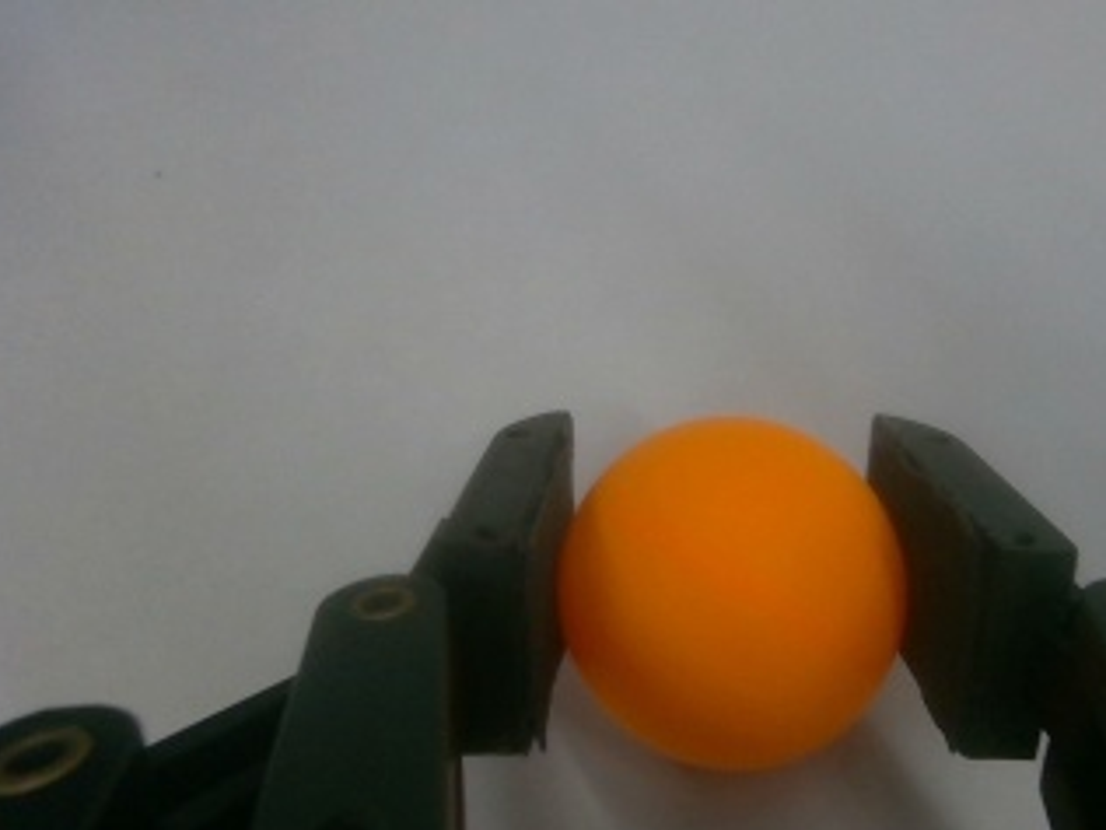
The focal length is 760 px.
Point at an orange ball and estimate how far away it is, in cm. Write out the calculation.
Pixel: (729, 586)
Endpoints: (733, 418), (733, 768)
Apparent span = 768 - 418 = 350 px
Physical span ≈ 3.4 cm
Distance from the camera = focal length · physical span / apparent span = 760 · 3.4 / 350 = 7.4 cm
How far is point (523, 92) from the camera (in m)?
0.156
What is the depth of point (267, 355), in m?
0.131
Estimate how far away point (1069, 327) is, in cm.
13.3
